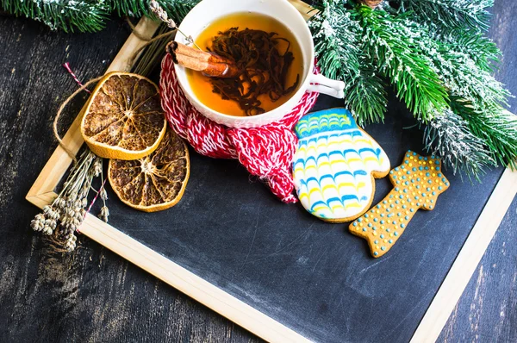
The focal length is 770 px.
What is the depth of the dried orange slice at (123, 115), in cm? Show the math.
Edge pixels: (123, 71), (123, 160)
Physical size ≈ 6.2 cm
Apparent size = 160 - 71 = 89 px
Depth = focal length · physical size / apparent size = 770 · 6.2 / 89 = 53.6 cm
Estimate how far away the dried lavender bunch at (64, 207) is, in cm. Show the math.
Edge pixels: (102, 159), (45, 235)
Physical size ≈ 6.8 cm
Apparent size = √((102 - 45)² + (235 - 159)²) = 95 px
Depth = focal length · physical size / apparent size = 770 · 6.8 / 95 = 55.1 cm
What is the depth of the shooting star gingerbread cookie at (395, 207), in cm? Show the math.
Edge pixels: (438, 158), (366, 242)
Physical size ≈ 7.9 cm
Apparent size = √((438 - 366)² + (242 - 158)²) = 111 px
Depth = focal length · physical size / apparent size = 770 · 7.9 / 111 = 54.8 cm
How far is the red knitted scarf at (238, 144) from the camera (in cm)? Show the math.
Edge pixels: (161, 62), (315, 103)
Physical size ≈ 11.1 cm
Apparent size = √((315 - 161)² + (103 - 62)²) = 159 px
Depth = focal length · physical size / apparent size = 770 · 11.1 / 159 = 53.8 cm
